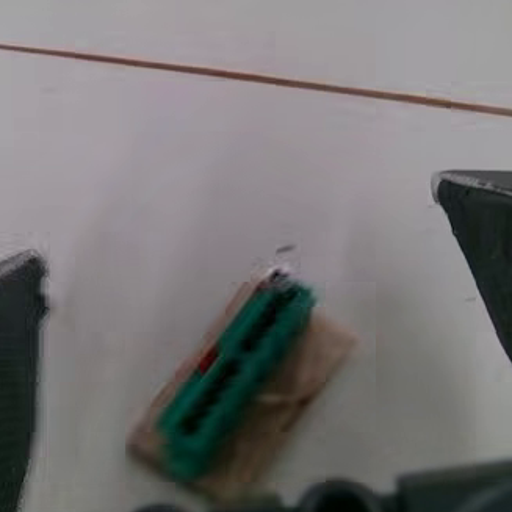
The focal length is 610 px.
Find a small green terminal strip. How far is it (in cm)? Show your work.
Position in the image: (209, 406)
Endpoints: (166, 467), (295, 280)
Size in the image = sqrt((295 - 166)**2 + (467 - 280)**2) = 227 px
Actual size ~ 4.5 cm
Distance = focal length * actual size / size in the image = 610 * 4.5 / 227 = 12.1 cm
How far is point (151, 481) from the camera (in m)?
0.12
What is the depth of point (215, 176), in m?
0.18
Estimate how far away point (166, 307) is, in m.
0.15
